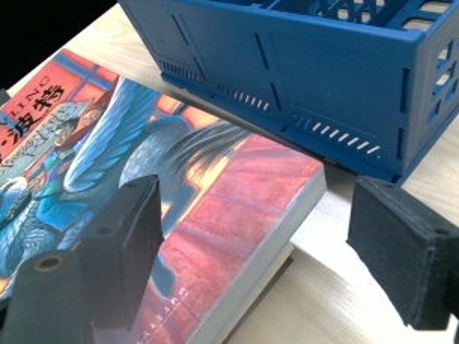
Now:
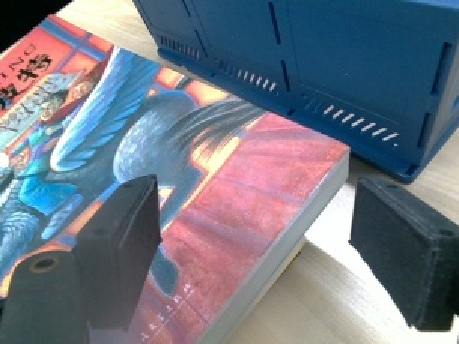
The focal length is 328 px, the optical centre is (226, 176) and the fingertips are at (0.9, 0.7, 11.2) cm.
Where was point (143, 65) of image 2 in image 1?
[145, 93]
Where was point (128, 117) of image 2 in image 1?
[132, 141]
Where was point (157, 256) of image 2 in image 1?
[157, 263]
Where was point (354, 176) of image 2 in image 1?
[342, 187]
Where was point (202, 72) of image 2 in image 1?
[202, 94]
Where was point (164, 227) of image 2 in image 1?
[163, 239]
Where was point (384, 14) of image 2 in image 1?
[351, 44]
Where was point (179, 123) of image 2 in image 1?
[176, 146]
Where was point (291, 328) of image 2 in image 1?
[285, 330]
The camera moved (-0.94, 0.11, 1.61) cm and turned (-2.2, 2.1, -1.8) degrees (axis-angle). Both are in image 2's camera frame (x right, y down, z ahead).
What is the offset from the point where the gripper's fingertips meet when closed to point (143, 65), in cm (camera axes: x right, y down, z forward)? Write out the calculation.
Same point in image 1: (145, 93)
Lens distortion: small
With the camera's turn undone = (145, 93) rotated by (2.2, -2.1, 1.8) degrees = (134, 76)
Parallax in y = 76 - 65 = 11 px
Pixels from centre = 76 - 176 = -100 px
Depth = (focal length * move down - pixels from centre * move ahead) / parallax = (328 * 0.11 - (-100) * 1.61) / 11 = (36.08 - (-161)) / 11 = 197.08 / 11 = 17.9 cm
Right of the camera = (x - centre x) * depth / focal length = (143 - 226) * 17.9 / 328 = -4.5 cm
Down from the camera = (y - centre y) * depth / focal length = (65 - 176) * 17.9 / 328 = -6.1 cm
Offset = (right, down, depth) - fingertips = (-4.5, -6.1, 17.9) - (0.9, 0.7, 11.2) = (-5.4, -6.8, 6.7) cm
Between the fingers? no
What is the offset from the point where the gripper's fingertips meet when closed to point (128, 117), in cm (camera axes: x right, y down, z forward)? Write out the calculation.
Same point in image 1: (132, 141)
Lens distortion: small
With the camera's turn undone = (132, 141) rotated by (2.2, -2.1, 1.8) degrees = (120, 125)
Parallax in x = 120 - 128 = -8 px, too small to triangulate
Depth ≈ 15.9 cm
Right of the camera = (x - centre x) * depth / focal length = (128 - 226) * 15.9 / 328 = -4.8 cm
Down from the camera = (y - centre y) * depth / focal length = (117 - 176) * 15.9 / 328 = -2.9 cm
Offset = (right, down, depth) - fingertips = (-4.8, -2.9, 15.9) - (0.9, 0.7, 11.2) = (-5.7, -3.6, 4.7) cm
Between the fingers? no
